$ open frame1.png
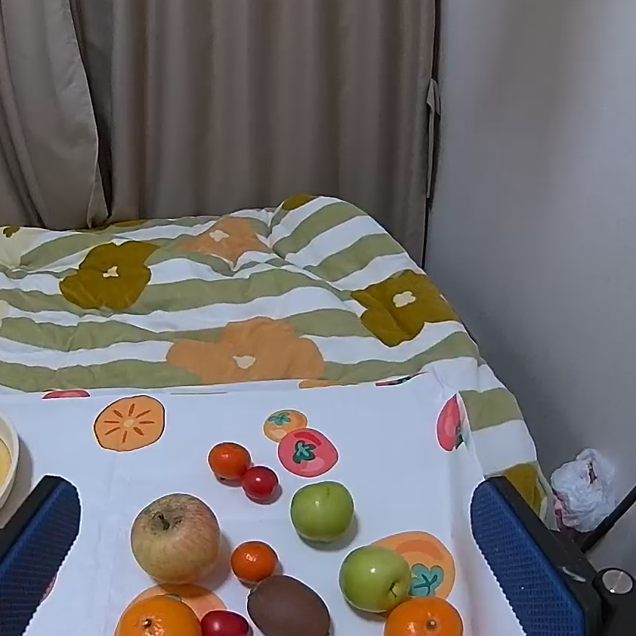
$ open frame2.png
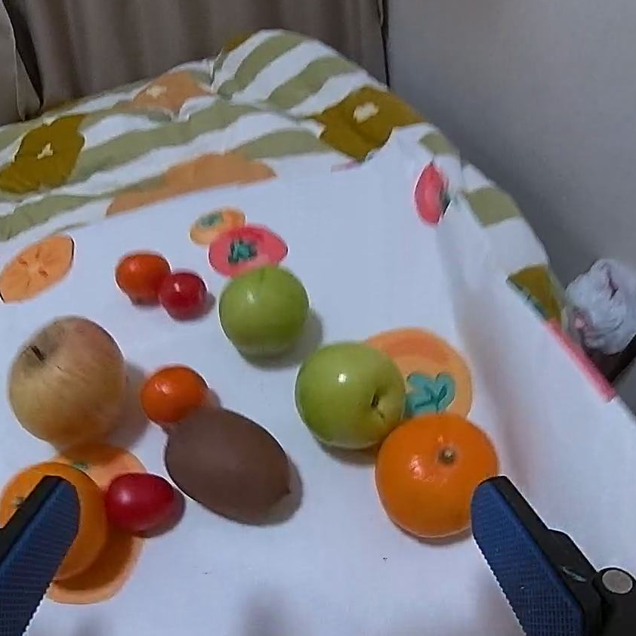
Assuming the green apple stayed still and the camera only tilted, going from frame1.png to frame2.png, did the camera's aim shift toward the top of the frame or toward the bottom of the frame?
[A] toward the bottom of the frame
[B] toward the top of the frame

[A]

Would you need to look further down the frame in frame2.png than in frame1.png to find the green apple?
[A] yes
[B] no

[B]

